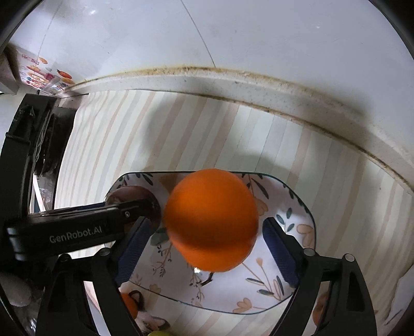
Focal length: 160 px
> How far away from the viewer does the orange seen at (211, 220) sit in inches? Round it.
roughly 4 in
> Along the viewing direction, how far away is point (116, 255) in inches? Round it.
roughly 3 in
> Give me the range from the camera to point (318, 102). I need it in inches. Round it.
roughly 5 in
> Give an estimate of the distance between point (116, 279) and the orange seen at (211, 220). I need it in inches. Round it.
roughly 3 in
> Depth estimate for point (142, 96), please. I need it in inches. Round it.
roughly 10 in
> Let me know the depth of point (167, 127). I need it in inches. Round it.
roughly 8 in
